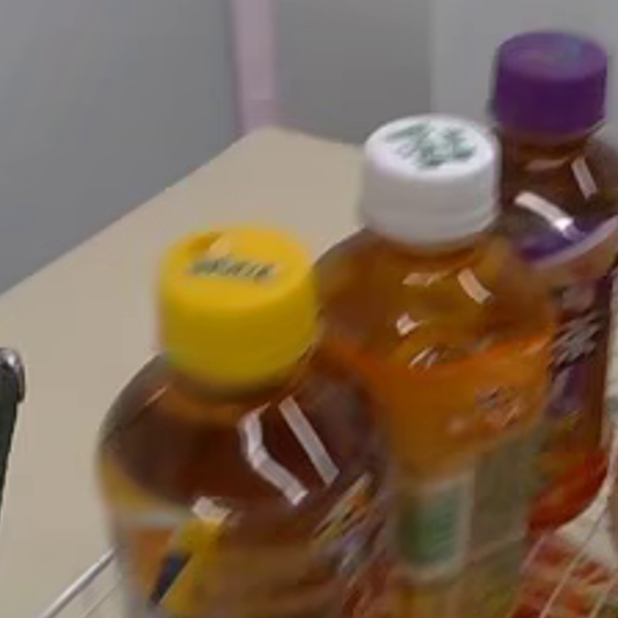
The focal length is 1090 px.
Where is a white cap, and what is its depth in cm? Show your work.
Location: (429, 180)
Edges: (362, 180), (497, 180)
Size in pixels = 497 − 362 = 135 px
Real size ≈ 2.9 cm
Distance from the camera = focal length × real size ÷ size in pixels = 1090 × 2.9 ÷ 135 = 23.4 cm
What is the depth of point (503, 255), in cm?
25.2
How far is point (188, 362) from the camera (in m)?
0.192
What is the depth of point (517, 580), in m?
0.295
